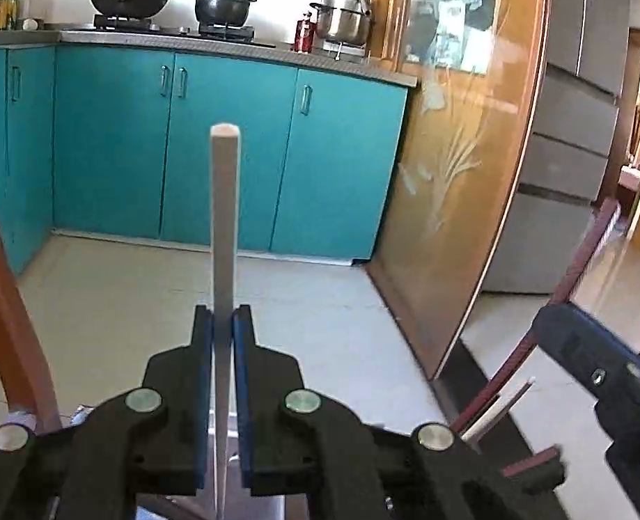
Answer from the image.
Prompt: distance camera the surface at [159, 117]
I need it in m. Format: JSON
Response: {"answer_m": 1.31}

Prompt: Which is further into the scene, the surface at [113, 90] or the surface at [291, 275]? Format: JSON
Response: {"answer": "surface at [291, 275]"}

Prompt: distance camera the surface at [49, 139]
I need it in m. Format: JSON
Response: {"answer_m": 1.20}

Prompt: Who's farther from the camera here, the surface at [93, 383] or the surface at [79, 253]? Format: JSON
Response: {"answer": "surface at [79, 253]"}

